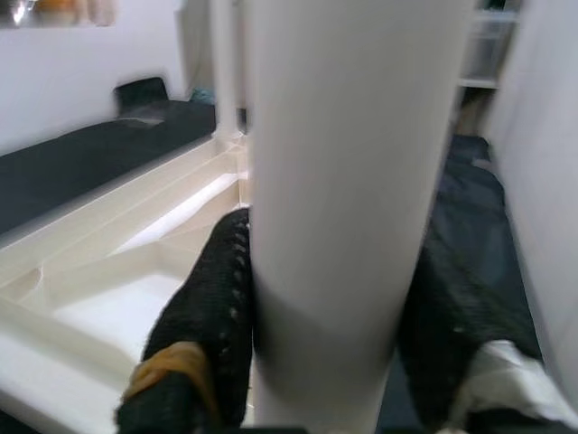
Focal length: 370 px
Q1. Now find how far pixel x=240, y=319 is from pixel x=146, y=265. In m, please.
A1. 0.330 metres.

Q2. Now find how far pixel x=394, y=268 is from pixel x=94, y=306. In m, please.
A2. 0.330 metres.

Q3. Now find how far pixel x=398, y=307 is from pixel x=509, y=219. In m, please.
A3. 0.517 metres.

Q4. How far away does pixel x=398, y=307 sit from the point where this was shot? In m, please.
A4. 0.068 metres.

